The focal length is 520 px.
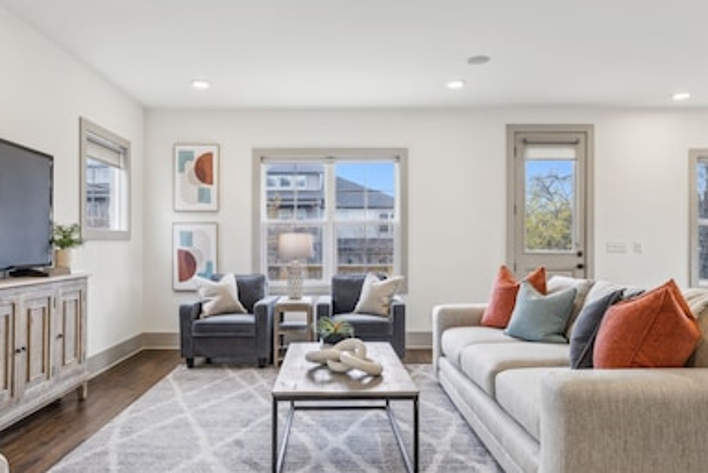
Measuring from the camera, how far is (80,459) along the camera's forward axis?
8.60 ft

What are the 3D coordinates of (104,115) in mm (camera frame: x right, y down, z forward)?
(-2250, -1089, 4637)

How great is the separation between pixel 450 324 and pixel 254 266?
2.49 m

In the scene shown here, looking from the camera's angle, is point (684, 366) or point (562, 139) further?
point (562, 139)

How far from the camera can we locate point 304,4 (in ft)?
10.5

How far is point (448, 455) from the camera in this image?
2.71 metres

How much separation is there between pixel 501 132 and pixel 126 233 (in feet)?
13.3

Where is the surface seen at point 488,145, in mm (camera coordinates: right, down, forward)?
(1454, -994, 5761)

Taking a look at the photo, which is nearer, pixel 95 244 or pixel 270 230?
pixel 95 244

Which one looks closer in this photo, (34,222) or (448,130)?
(34,222)

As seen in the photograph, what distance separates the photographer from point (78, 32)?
3606 millimetres

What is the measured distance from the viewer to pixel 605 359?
6.97ft

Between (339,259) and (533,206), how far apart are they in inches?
86.6

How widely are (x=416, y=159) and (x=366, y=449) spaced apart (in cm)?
361

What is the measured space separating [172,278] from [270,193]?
140 centimetres

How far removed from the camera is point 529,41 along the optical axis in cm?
388

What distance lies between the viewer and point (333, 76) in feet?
15.1

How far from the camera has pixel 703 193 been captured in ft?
19.4

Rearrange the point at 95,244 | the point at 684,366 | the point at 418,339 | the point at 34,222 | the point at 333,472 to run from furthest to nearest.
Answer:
1. the point at 418,339
2. the point at 95,244
3. the point at 34,222
4. the point at 333,472
5. the point at 684,366

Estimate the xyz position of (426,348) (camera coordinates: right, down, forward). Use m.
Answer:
(0.75, 1.18, 5.57)

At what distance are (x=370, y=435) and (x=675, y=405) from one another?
1.62 m

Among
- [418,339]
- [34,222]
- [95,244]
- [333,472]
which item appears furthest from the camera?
[418,339]

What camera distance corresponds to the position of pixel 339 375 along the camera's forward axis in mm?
2621
